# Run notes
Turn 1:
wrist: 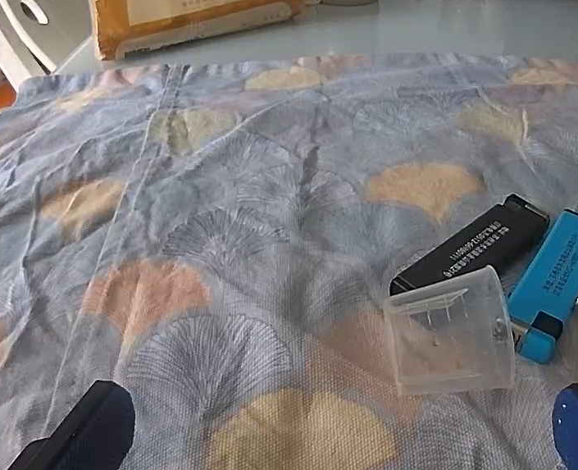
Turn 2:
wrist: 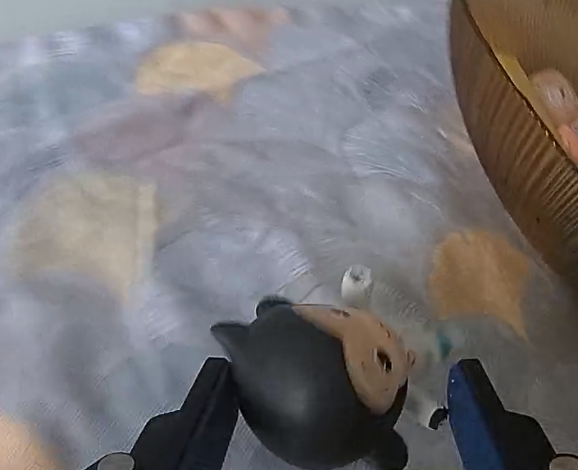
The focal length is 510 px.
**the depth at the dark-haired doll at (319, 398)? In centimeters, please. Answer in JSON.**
{"answer_cm": 9.8}

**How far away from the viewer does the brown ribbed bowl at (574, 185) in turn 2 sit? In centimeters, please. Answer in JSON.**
{"answer_cm": 12.6}

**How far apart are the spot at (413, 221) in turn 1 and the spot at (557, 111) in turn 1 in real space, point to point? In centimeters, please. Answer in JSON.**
{"answer_cm": 16.2}

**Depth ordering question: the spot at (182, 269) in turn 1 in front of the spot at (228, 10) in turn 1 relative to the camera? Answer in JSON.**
{"answer": true}

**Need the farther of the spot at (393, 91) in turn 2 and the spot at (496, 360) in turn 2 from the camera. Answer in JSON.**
{"answer": "spot at (393, 91) in turn 2"}

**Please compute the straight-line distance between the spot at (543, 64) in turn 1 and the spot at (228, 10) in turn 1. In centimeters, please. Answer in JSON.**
{"answer_cm": 27.3}

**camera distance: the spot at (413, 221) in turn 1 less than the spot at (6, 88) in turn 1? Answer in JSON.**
{"answer": true}

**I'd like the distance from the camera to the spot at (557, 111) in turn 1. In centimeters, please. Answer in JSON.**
{"answer_cm": 29.5}

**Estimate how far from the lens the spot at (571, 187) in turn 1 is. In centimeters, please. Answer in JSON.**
{"answer_cm": 23.4}

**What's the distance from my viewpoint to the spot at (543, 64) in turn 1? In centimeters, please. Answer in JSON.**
{"answer_cm": 35.4}

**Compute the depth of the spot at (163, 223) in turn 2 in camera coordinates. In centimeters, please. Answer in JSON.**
{"answer_cm": 16.3}

